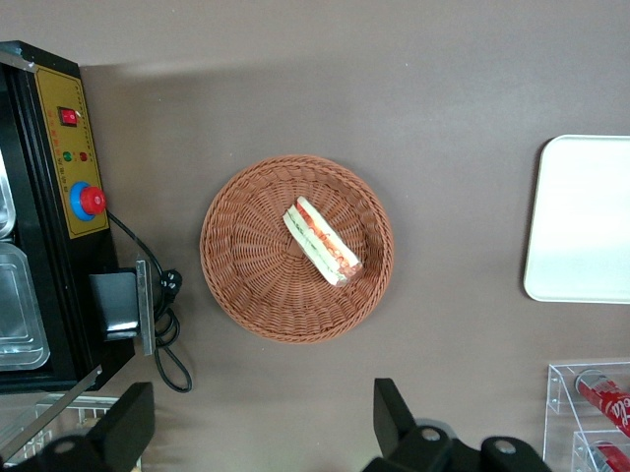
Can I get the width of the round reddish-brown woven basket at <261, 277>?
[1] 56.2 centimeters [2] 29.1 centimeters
2
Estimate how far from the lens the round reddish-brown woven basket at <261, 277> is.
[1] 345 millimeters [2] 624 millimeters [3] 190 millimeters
2
